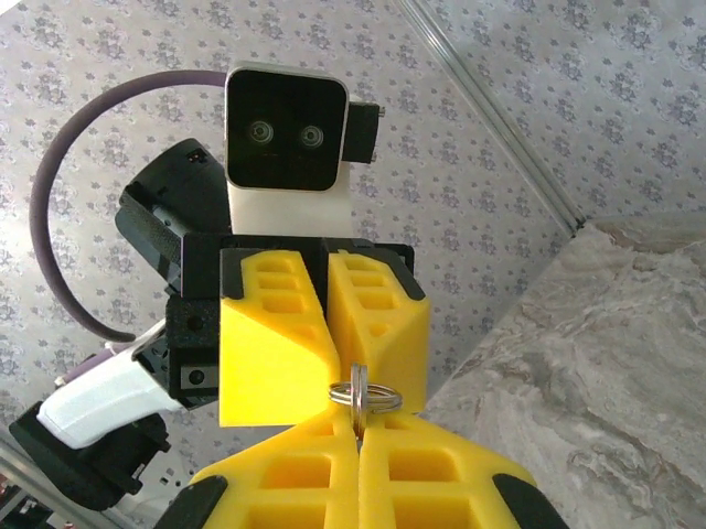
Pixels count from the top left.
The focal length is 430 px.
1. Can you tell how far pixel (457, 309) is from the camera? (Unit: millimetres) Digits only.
864
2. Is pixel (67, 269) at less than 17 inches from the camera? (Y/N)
N.
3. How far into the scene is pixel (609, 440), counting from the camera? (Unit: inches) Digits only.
19.2
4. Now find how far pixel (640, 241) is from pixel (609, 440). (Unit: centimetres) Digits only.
37.3
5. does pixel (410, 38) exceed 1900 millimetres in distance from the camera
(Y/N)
N.
